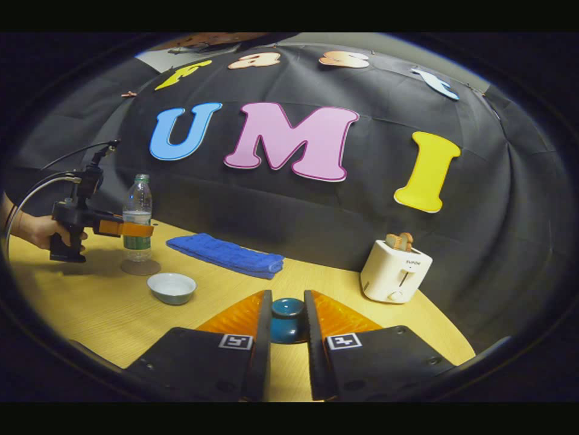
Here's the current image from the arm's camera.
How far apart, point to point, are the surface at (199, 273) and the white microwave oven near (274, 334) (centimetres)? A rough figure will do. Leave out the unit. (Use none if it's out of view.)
none

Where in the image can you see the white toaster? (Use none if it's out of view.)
(395, 272)

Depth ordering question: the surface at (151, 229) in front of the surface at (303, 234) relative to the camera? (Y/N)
Y

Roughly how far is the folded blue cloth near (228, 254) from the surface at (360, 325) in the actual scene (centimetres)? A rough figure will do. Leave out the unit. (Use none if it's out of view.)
45

